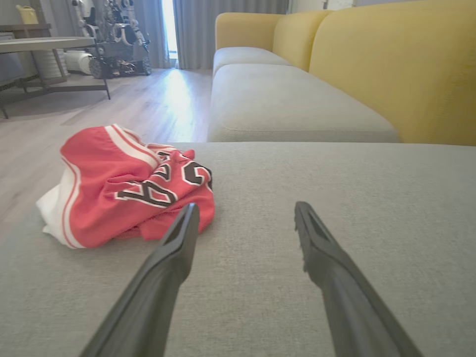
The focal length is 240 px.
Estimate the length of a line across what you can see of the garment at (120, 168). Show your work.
Actual size ≈ 13.3 cm
Opposite edges: (115, 125), (130, 237)
Size in pixels = √((130 − 115)² + (237 − 125)²) = 113 px
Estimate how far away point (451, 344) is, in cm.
18.7
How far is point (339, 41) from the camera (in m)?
1.161
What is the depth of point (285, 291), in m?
0.217
